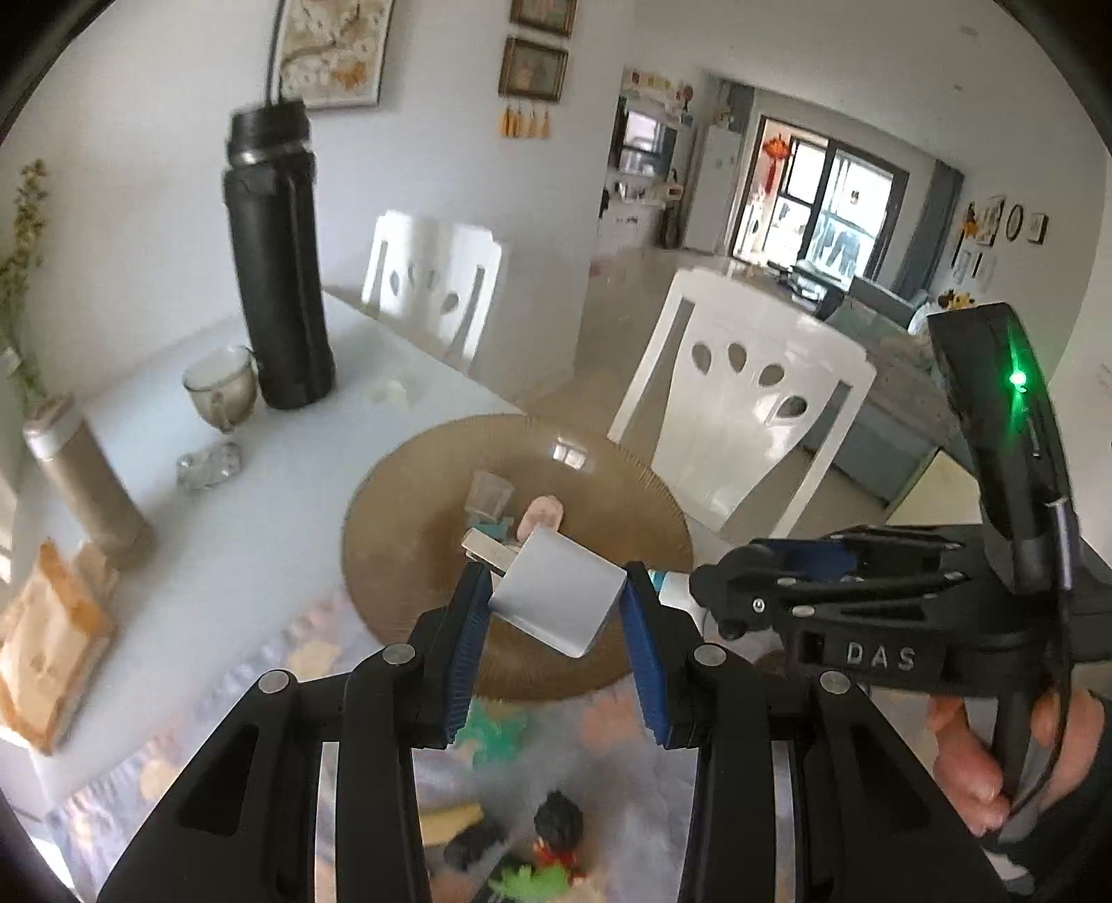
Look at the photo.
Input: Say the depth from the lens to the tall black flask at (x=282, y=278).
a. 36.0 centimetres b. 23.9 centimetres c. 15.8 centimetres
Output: a
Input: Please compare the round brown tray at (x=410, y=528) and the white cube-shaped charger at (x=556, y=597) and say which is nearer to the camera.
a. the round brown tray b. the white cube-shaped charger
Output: b
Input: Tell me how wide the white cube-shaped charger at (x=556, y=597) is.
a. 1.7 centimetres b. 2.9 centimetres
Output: b
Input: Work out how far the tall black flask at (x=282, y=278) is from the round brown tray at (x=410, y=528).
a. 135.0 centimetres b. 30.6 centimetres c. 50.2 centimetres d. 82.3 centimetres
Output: b
